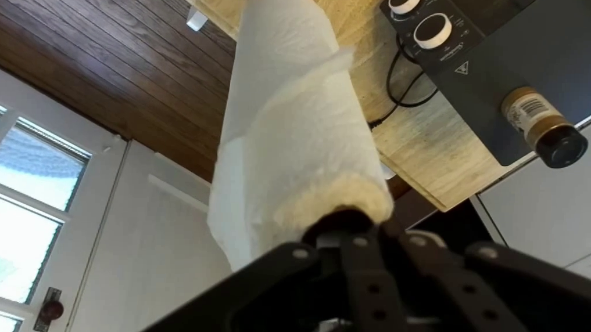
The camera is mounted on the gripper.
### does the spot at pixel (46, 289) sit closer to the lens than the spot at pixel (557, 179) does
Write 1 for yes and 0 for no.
1

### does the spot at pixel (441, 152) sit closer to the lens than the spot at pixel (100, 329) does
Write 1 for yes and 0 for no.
1

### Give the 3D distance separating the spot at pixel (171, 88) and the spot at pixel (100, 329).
They're about 3.1ft apart.

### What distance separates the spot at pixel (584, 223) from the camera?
I'd estimate 5.2ft.

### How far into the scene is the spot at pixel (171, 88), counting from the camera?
Its depth is about 5.7ft.

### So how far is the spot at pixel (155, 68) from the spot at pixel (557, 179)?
Roughly 5.5ft in a straight line.

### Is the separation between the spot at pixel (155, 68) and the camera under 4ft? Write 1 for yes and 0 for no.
0

